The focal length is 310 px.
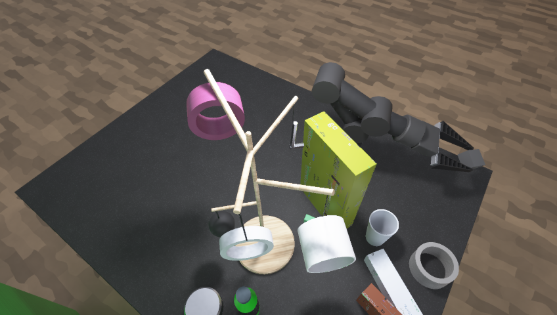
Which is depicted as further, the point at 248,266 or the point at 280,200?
the point at 280,200

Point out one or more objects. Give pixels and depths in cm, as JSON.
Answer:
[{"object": "cup", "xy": [381, 226], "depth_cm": 80.6}, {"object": "block", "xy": [471, 158], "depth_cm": 80.2}, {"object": "box", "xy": [334, 168], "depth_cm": 65.8}, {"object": "mug", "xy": [326, 244], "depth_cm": 52.6}]

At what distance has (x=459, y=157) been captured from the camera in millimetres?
833

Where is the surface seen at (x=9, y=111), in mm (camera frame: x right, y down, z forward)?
(-1927, -327, 2202)

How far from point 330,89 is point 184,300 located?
612 mm

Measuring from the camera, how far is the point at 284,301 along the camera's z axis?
0.73 metres

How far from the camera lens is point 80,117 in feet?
7.07

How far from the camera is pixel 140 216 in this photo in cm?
86.9

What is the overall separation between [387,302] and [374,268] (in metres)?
0.09

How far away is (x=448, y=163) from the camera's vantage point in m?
0.78

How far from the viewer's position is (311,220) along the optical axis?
21.91 inches

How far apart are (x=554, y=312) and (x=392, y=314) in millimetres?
1264

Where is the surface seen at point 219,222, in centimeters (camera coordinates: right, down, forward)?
(-12.4, 13.6, 64.2)

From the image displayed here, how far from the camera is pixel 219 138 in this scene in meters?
0.60

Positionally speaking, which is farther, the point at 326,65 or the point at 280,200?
the point at 280,200

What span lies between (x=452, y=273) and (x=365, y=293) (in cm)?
22.0

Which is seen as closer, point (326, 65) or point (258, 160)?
point (326, 65)

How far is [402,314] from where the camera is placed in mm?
671
